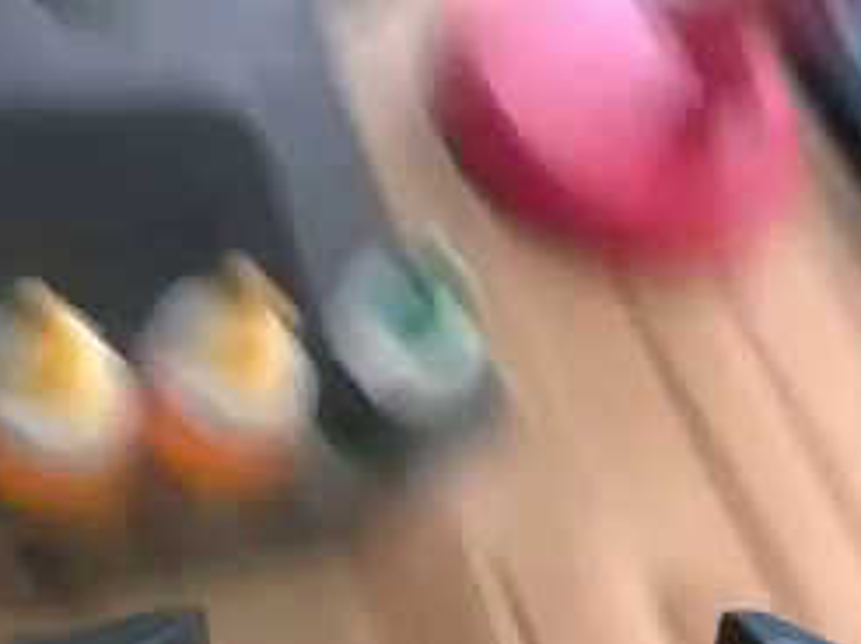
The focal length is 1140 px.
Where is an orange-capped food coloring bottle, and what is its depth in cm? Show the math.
Position in the image: (222, 351)
Opposite edges: (148, 379), (313, 379)
Size in pixels = 313 − 148 = 165 px
True size ≈ 3.6 cm
Distance from the camera = focal length × true size ÷ size in pixels = 1140 × 3.6 ÷ 165 = 24.9 cm
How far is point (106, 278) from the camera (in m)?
0.35
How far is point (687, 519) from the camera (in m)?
0.38
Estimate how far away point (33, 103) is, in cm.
37.7
